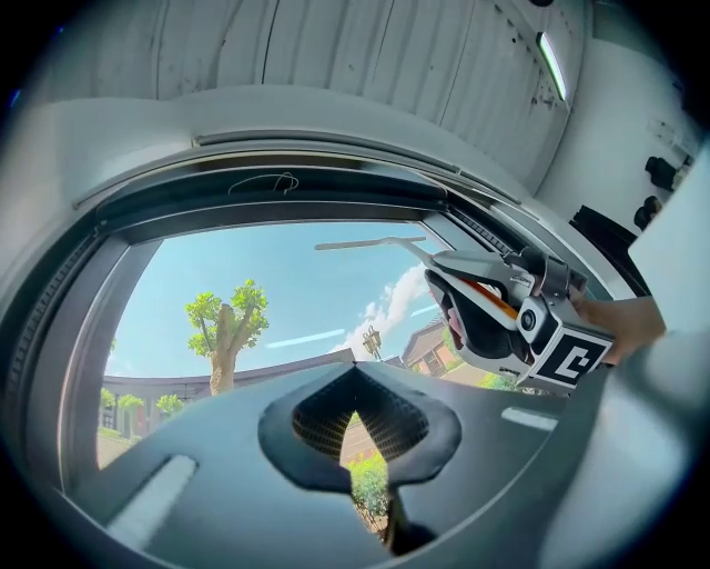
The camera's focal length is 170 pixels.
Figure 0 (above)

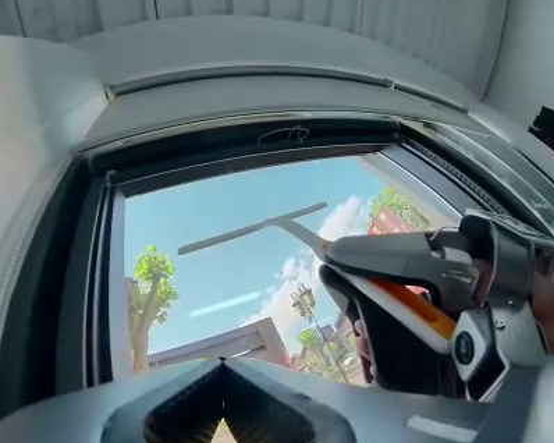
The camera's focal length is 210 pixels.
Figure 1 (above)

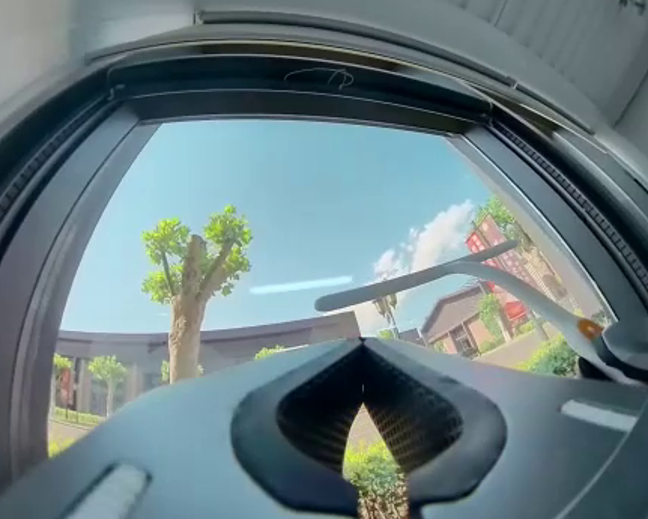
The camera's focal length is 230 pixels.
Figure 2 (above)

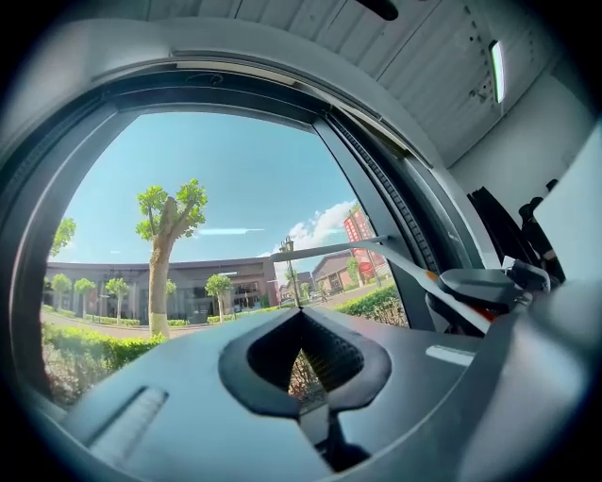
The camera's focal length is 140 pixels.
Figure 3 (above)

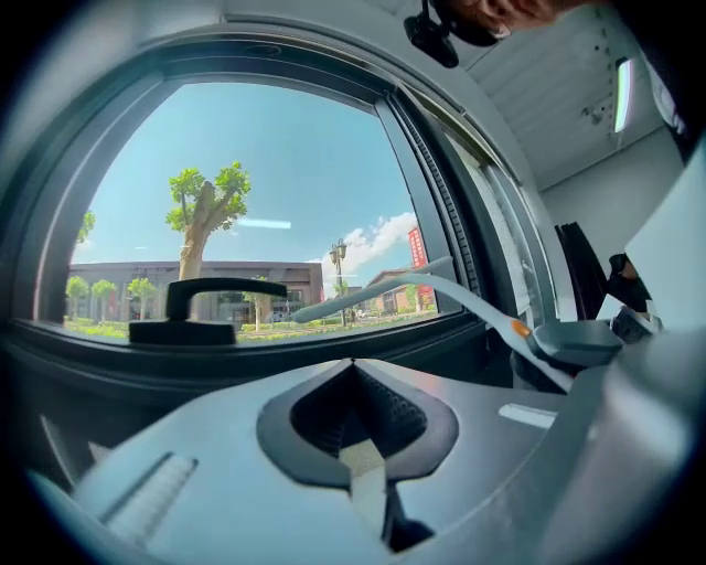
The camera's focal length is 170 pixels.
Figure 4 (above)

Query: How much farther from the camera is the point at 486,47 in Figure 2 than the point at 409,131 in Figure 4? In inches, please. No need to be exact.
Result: 17
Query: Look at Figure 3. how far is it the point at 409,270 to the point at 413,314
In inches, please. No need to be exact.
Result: 7
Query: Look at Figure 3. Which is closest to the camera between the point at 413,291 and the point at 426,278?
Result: point at 426,278
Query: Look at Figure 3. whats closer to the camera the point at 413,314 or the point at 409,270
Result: point at 409,270
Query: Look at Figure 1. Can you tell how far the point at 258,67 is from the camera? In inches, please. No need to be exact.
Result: 38
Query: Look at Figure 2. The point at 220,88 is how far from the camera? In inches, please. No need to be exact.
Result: 11
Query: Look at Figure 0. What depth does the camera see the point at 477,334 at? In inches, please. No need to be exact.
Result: 5
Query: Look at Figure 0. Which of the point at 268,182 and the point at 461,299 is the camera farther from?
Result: point at 268,182
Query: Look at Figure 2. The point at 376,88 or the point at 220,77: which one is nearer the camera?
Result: point at 220,77
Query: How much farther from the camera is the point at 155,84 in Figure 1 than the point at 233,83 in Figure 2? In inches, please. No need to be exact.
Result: 19
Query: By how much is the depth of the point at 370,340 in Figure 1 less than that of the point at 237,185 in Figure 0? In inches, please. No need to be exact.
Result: 3
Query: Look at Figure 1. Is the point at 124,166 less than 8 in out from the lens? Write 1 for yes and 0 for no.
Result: 0
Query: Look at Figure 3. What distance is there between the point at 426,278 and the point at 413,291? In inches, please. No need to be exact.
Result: 6
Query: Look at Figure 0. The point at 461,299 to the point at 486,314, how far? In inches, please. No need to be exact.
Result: 1
